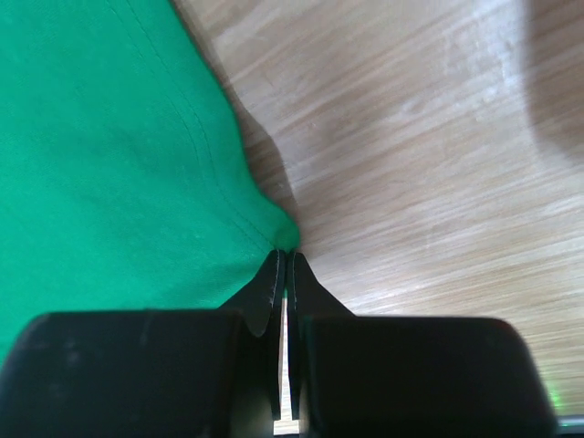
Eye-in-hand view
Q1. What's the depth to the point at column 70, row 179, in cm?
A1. 15.6cm

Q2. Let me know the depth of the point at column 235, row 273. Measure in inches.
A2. 6.5in

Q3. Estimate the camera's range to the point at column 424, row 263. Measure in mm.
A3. 139mm

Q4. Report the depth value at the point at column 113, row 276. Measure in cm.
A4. 19.0cm

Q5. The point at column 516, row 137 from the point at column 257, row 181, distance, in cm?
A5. 8.6cm

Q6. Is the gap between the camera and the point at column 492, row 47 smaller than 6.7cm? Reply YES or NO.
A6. NO

